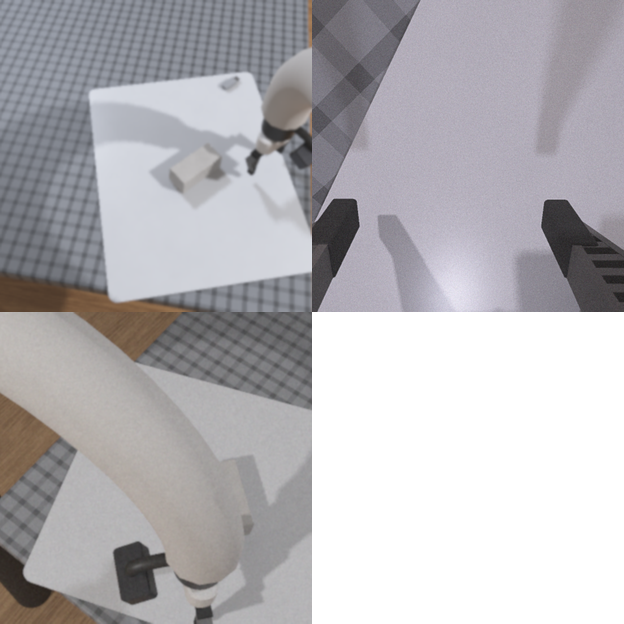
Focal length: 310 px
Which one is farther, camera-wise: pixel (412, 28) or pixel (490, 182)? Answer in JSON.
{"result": "pixel (490, 182)"}
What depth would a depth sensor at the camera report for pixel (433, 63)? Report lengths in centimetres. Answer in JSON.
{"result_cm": 11.4}
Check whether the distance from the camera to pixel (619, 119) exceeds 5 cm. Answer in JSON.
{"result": true}
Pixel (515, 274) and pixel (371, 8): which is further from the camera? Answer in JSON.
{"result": "pixel (515, 274)"}
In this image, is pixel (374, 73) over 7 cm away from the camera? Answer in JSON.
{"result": true}
